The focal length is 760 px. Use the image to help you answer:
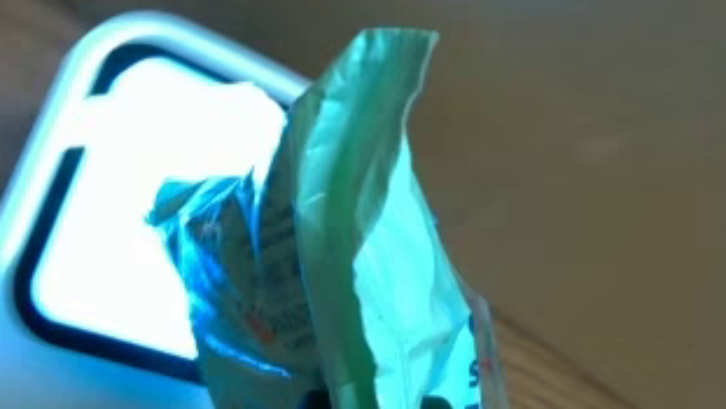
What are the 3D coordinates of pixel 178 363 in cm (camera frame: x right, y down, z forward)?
(-4.8, 4.1, 20.2)

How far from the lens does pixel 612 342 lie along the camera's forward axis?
35.5cm

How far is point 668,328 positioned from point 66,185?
0.856 ft

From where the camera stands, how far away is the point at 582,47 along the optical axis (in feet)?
0.776

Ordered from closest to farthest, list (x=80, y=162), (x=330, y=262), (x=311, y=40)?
(x=330, y=262) → (x=80, y=162) → (x=311, y=40)

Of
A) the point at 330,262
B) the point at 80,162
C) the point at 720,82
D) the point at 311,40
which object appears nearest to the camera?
the point at 330,262

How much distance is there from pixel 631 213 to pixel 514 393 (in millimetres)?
108

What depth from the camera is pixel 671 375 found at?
0.362 meters

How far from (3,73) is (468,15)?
0.166 metres

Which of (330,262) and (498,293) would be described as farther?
(498,293)

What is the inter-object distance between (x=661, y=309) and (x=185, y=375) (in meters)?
0.213

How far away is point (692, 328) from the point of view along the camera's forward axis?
1.079ft

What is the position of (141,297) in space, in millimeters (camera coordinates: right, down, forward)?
(-56, 24, 197)

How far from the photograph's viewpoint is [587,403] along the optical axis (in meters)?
0.371

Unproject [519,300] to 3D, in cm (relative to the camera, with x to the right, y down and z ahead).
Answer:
(7.3, 4.4, 35.2)

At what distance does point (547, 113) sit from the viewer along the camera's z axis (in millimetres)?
262

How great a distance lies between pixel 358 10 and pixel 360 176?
177 millimetres

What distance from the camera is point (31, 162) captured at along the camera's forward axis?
18.8cm

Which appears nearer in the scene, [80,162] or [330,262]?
[330,262]

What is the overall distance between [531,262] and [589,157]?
72 millimetres

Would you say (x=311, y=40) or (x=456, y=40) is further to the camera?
(x=311, y=40)

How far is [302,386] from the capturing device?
9.9 centimetres

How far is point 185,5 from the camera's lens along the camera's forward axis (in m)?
0.276
